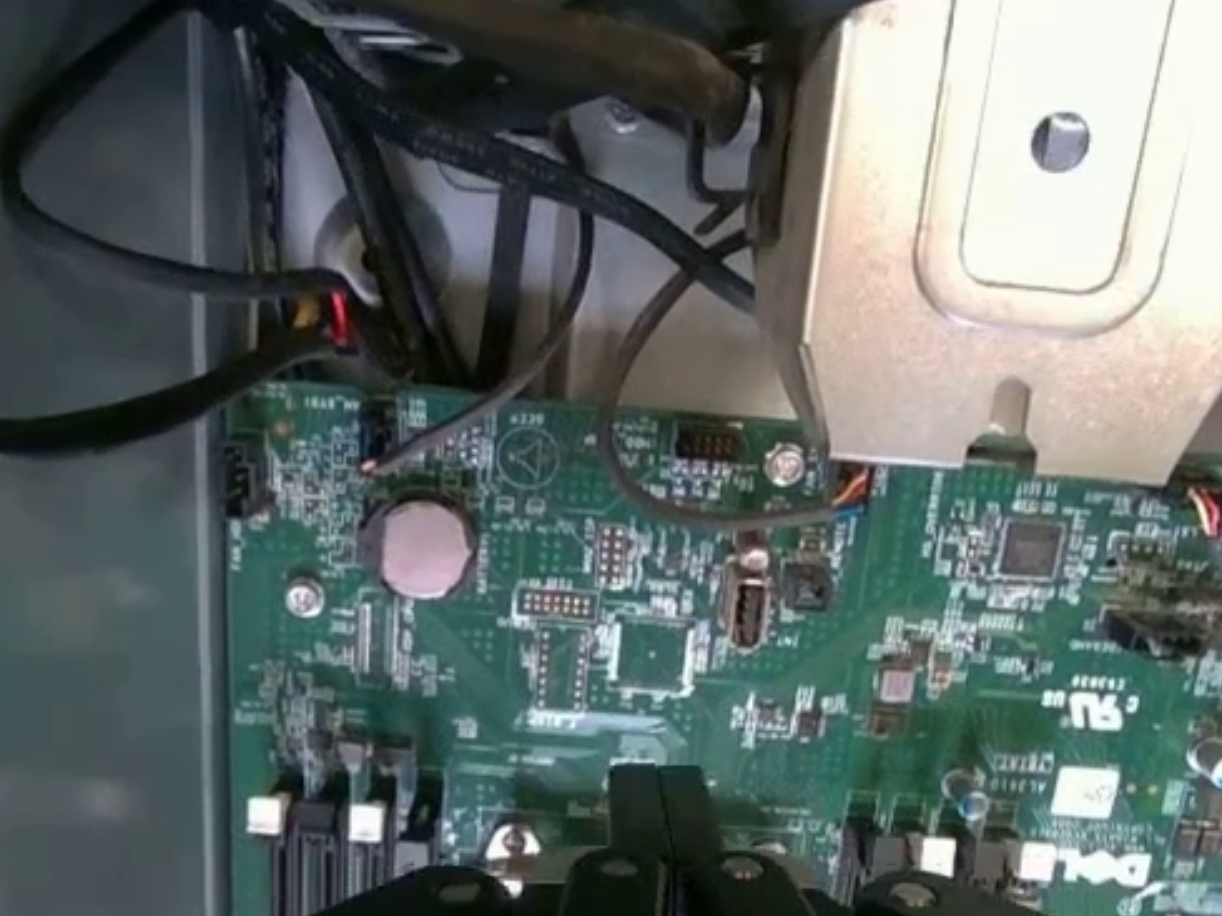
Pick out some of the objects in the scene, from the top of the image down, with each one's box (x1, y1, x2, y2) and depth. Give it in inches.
1. black cable: [223, 33, 294, 344]; 7.3 in
2. black cable: [314, 95, 472, 386]; 7.6 in
3. black cable: [361, 128, 595, 477]; 7.5 in
4. black cable: [477, 188, 532, 386]; 8.0 in
5. black cable: [595, 233, 838, 532]; 5.8 in
6. silver coin cell battery: [359, 494, 479, 600]; 7.6 in

